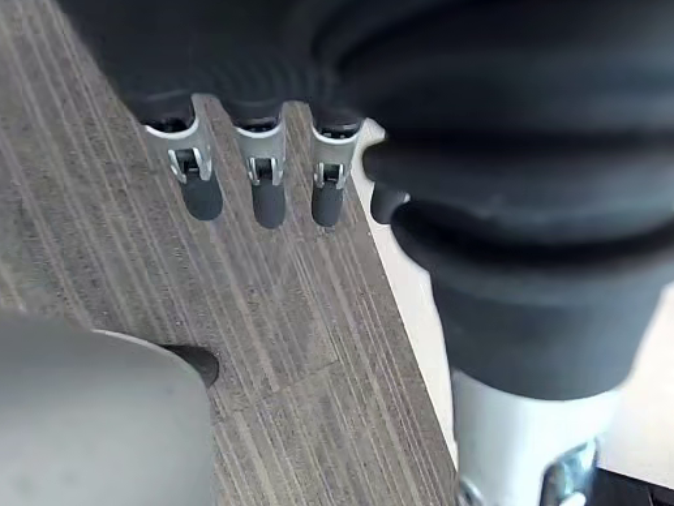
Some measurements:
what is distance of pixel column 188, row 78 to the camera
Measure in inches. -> Roughly 3.2 inches from the viewpoint.
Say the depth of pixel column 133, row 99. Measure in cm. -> Around 9.6 centimeters.
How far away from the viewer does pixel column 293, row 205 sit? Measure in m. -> Its depth is about 0.663 meters.
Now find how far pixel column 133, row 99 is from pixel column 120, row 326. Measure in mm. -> Approximately 532 millimeters.
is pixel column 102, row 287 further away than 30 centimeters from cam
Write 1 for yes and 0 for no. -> 1
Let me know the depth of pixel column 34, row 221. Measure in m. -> Around 0.526 meters.
